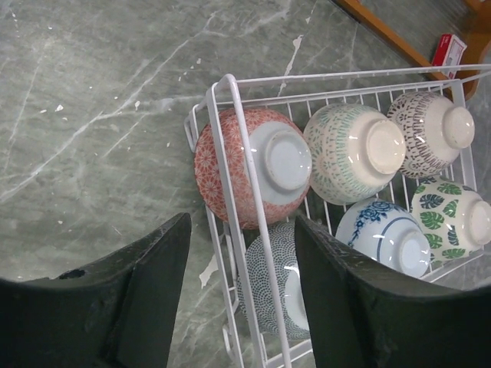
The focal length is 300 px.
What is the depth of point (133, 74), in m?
0.294
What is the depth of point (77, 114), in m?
0.273
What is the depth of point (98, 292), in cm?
6.5
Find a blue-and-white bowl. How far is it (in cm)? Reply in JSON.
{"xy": [377, 228], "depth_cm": 30.9}
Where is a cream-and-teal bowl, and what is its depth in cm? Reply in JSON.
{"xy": [357, 146], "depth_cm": 28.2}
